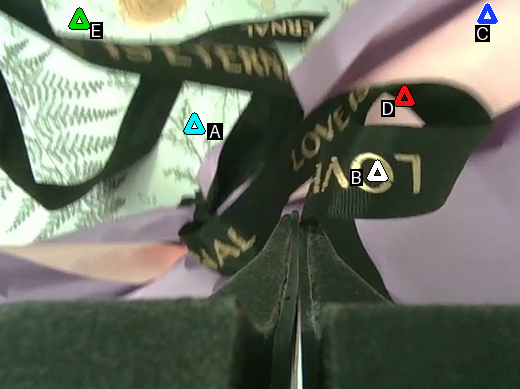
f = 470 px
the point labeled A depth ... 0.285 metres
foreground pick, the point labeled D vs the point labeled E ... the point labeled D
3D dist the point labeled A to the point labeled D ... 0.145 metres
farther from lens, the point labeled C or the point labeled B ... the point labeled C
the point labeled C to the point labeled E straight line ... 0.253 metres
